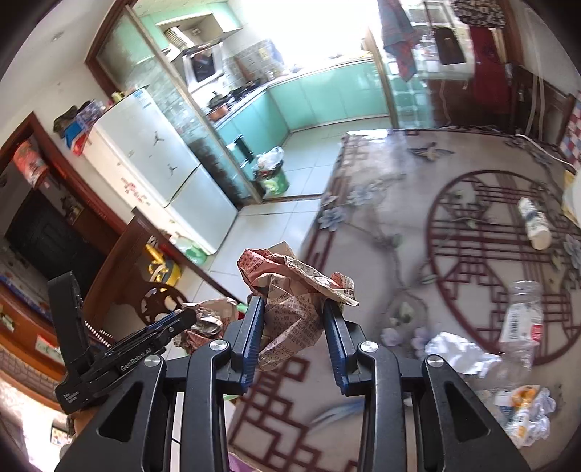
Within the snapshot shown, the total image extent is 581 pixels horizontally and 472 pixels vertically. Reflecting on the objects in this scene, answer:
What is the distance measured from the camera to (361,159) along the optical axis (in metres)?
0.550

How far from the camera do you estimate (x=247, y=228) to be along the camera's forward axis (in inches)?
72.74

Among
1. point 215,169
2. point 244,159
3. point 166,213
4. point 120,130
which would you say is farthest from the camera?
point 244,159

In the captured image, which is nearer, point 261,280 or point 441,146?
point 261,280

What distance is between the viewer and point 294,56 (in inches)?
84.67

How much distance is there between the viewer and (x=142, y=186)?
125.3 centimetres

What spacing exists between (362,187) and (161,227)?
1754 millimetres

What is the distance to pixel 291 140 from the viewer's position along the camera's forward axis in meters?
2.581

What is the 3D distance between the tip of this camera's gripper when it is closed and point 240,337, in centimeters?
4.8

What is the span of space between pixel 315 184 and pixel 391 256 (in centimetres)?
155.8

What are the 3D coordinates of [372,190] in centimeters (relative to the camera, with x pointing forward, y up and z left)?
(46.5, 12.4, -18.2)

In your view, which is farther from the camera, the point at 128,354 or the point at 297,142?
the point at 297,142

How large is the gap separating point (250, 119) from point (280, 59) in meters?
1.235

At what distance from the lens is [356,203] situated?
0.462m

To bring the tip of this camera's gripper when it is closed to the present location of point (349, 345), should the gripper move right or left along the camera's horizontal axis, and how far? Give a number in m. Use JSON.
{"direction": "right", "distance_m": 0.022}

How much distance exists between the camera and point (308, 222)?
1.577 metres

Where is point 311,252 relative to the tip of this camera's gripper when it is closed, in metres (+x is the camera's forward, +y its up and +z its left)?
(0.305, 0.025, -0.039)

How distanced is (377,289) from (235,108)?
7.317 ft

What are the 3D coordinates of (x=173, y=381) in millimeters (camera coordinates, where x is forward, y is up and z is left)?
(61, -48, 42)

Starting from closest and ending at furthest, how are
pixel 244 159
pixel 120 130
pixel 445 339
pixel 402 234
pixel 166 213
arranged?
pixel 445 339, pixel 402 234, pixel 120 130, pixel 166 213, pixel 244 159

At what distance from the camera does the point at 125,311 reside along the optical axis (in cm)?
197.7

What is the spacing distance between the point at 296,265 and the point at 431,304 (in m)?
0.267

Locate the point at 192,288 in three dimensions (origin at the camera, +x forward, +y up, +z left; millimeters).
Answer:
(1692, -349, 809)

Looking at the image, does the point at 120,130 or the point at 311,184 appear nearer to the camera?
the point at 120,130

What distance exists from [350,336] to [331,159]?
6.798 feet

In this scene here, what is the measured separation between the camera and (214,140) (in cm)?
151.7

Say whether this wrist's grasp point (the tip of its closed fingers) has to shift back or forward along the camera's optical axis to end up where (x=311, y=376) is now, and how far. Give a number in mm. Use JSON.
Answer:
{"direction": "forward", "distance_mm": 162}
